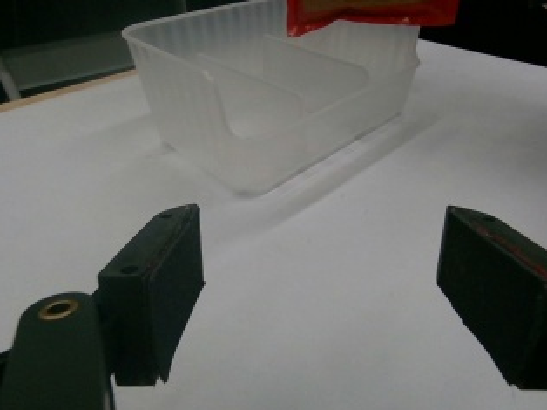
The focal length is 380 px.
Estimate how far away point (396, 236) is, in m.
0.247
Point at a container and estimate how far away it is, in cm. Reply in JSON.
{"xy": [263, 98], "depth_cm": 28.9}
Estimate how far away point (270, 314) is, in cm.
20.1
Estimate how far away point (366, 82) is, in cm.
30.5
